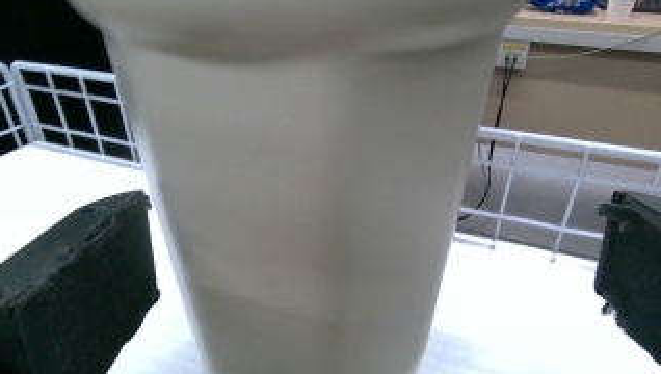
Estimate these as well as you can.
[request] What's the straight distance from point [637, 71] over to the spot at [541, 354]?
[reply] The straight-line distance between point [637, 71] and the spot at [541, 354] is 1396 millimeters.
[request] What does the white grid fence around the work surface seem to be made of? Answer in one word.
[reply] Metal
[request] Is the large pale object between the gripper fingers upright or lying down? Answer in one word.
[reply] Upright
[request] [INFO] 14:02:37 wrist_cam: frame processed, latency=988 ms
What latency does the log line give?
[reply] The log line gives a latency of 988 ms.
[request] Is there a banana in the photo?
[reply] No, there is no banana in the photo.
